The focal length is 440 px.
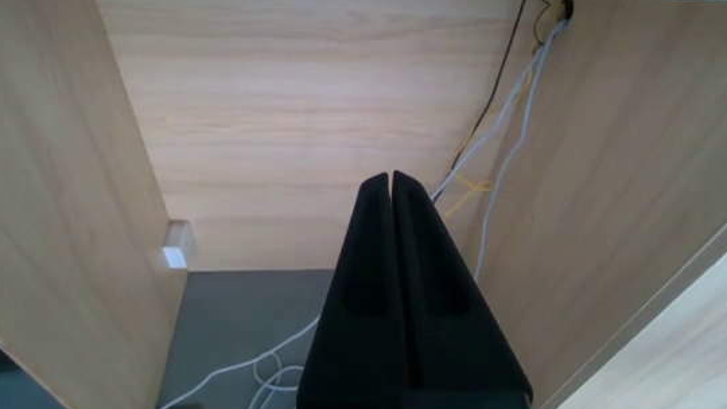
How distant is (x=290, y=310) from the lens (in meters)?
1.106

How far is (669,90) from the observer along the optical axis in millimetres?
524

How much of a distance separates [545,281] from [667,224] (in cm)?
26.5

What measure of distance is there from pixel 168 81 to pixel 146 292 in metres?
0.407

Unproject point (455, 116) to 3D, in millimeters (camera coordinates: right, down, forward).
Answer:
(176, -168, 880)

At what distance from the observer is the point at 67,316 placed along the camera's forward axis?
625 millimetres

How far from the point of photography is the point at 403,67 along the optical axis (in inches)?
31.66

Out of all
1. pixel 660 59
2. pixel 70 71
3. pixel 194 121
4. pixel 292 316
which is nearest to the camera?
pixel 660 59

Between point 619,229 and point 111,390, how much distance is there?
0.816 m

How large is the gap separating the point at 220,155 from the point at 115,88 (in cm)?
22.1

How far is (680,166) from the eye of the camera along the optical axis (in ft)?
1.669

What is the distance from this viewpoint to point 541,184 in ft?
2.548

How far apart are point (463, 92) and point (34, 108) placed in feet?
2.168

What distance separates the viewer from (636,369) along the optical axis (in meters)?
0.645

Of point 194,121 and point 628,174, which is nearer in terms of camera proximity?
point 628,174

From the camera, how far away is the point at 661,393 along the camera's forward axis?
2.342ft

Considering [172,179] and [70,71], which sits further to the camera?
[172,179]

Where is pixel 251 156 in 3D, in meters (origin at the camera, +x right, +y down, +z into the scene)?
(-0.229, -0.094, 0.913)

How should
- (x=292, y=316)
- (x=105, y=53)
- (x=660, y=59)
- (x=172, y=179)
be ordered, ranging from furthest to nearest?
(x=292, y=316)
(x=172, y=179)
(x=105, y=53)
(x=660, y=59)

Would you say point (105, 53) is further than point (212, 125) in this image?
No

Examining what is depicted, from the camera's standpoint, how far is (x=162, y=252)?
37.80 inches

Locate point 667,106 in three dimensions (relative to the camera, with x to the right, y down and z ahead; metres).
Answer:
(0.347, -0.112, 0.528)

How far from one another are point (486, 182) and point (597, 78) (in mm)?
371
